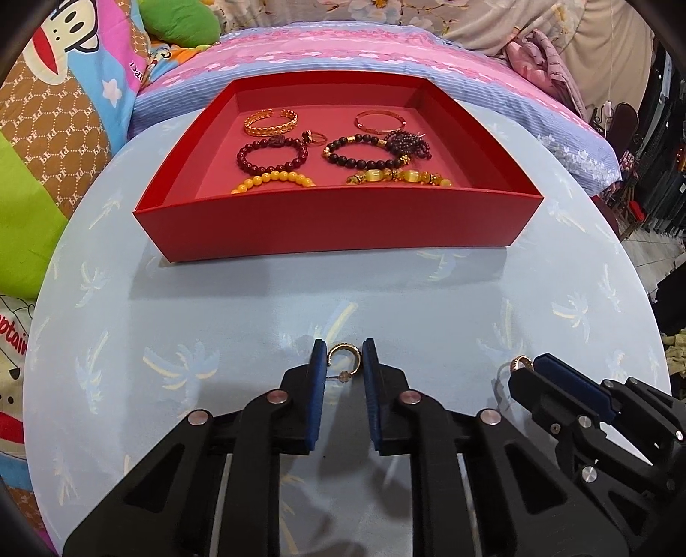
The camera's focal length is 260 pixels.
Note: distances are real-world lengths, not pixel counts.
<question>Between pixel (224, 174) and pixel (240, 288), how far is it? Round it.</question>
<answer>12 centimeters</answer>
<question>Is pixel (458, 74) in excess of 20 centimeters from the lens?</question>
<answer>Yes</answer>
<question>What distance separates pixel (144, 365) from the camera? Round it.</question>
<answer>11 centimeters</answer>
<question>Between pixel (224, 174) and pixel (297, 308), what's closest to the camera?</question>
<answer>Pixel (297, 308)</answer>
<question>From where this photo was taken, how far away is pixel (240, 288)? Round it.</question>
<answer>14 centimeters</answer>
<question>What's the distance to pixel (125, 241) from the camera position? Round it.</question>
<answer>16 centimeters</answer>
